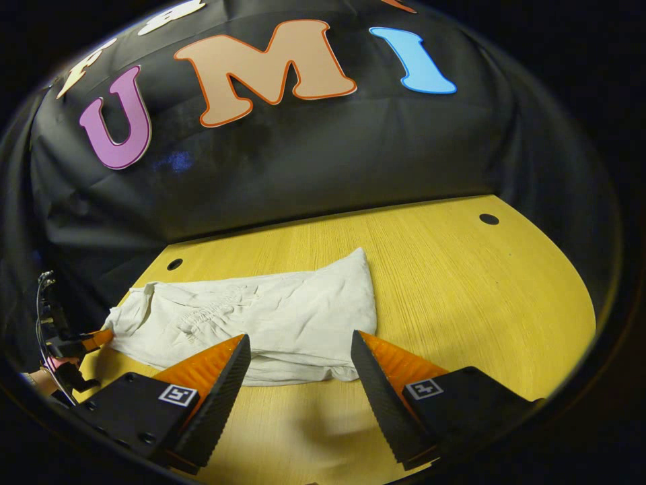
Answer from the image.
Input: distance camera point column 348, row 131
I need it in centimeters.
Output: 42.3
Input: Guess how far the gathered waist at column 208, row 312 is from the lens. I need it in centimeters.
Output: 29.7
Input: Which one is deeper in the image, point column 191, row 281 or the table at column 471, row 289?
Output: point column 191, row 281
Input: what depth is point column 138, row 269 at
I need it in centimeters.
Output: 54.4
